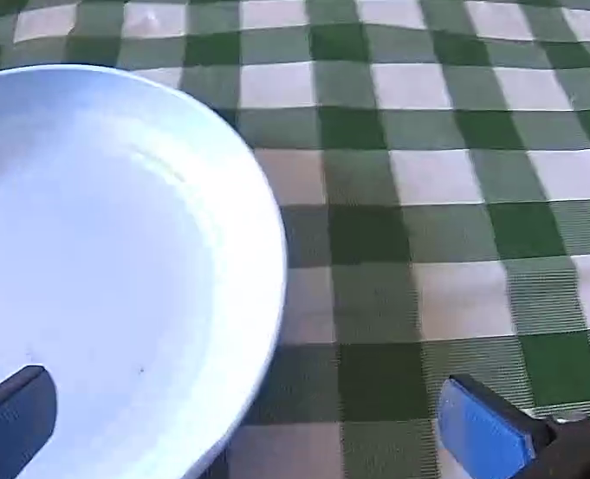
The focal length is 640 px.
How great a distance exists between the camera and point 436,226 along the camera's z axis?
235mm

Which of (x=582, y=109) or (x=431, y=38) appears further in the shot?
(x=431, y=38)

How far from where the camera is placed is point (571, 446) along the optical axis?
84 mm

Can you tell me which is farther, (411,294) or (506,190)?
(506,190)

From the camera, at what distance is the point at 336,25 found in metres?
0.314

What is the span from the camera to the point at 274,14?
319 mm

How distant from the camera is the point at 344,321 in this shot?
21.0 cm

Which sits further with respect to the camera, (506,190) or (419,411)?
(506,190)

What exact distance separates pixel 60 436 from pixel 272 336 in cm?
6.6

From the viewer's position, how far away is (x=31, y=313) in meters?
0.189

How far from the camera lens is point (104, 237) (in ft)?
0.711

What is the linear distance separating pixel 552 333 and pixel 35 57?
26.6 cm

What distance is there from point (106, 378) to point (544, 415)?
0.134 meters

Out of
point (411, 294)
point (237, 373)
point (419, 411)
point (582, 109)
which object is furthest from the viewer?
point (582, 109)

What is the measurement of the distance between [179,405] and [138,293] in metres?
0.047

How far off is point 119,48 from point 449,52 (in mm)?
162

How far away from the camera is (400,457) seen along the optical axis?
0.597 feet

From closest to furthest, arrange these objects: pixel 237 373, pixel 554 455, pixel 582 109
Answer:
pixel 554 455, pixel 237 373, pixel 582 109

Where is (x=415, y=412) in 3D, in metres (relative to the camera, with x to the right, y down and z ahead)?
(0.037, 0.053, 0.191)

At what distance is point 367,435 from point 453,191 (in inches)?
4.14

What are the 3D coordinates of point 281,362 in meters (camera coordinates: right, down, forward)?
(-0.004, 0.038, 0.200)

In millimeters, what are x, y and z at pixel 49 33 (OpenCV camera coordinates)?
(-128, -108, 311)

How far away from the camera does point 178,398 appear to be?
17.3cm
